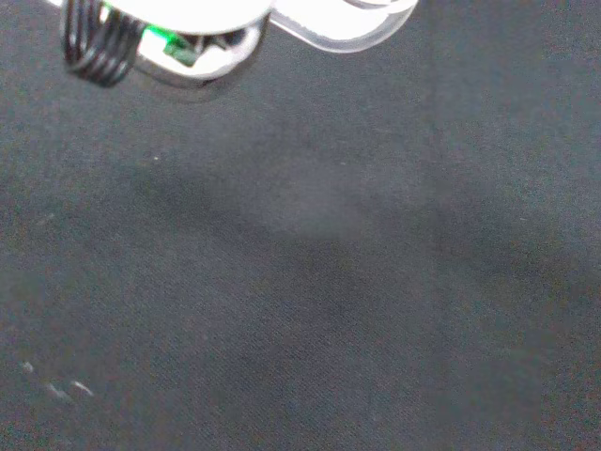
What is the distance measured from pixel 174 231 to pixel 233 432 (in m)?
0.059

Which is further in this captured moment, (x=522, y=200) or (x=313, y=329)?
(x=522, y=200)

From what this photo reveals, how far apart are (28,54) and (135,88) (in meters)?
0.036

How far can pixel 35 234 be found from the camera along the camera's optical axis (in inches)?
6.35

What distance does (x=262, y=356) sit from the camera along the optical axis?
0.157 metres

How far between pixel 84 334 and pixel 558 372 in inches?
5.34

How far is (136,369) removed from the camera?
0.150 metres

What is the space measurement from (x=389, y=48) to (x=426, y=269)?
92mm

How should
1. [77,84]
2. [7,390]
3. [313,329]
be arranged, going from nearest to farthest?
[7,390]
[313,329]
[77,84]

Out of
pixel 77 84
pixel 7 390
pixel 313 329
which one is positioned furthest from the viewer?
pixel 77 84

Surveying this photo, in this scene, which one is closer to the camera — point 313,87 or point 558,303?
point 558,303

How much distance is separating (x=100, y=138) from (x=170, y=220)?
36mm

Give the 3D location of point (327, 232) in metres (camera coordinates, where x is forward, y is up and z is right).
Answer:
(0.179, -0.002, 0.008)

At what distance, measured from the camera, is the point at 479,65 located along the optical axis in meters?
0.226

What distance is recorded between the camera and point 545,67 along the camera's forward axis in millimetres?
233

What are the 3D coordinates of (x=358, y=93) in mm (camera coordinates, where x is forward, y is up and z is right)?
(208, 48, 20)

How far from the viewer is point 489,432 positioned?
160 millimetres

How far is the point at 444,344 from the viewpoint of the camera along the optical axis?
0.169 m

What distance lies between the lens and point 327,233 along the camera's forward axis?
0.585 ft

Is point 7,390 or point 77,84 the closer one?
point 7,390

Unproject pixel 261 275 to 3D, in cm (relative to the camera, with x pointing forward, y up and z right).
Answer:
(16.8, -1.4, -1.2)

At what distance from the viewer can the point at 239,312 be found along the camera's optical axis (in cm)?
16.2
